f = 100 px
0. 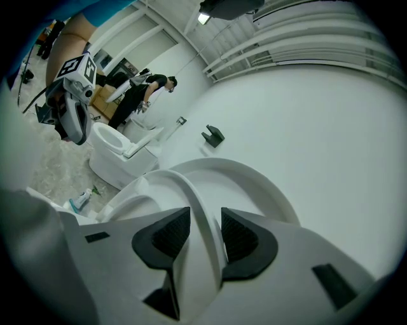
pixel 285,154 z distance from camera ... 32.5 cm
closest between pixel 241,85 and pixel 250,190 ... pixel 250,190
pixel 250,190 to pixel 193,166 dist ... 13.3 cm
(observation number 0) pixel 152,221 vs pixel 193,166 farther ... pixel 193,166
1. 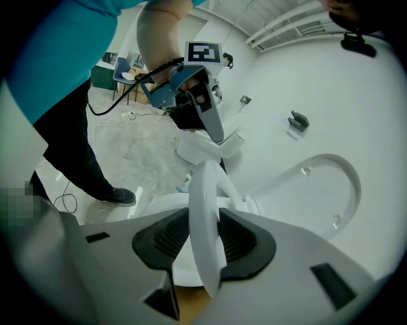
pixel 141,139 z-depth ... 102.5 cm
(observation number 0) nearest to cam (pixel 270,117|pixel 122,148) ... pixel 270,117
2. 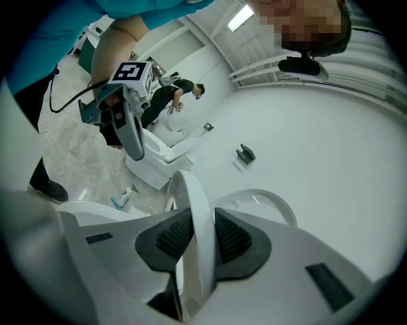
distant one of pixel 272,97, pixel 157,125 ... pixel 157,125
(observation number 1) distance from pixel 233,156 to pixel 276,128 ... 66.1 cm
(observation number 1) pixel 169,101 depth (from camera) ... 15.0 cm
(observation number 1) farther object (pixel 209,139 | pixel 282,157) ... pixel 209,139
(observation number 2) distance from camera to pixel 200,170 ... 115.2 cm
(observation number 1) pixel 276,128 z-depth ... 80.8 cm
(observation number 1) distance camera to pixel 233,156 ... 130.8 cm
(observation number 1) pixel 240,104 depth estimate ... 160.6 cm
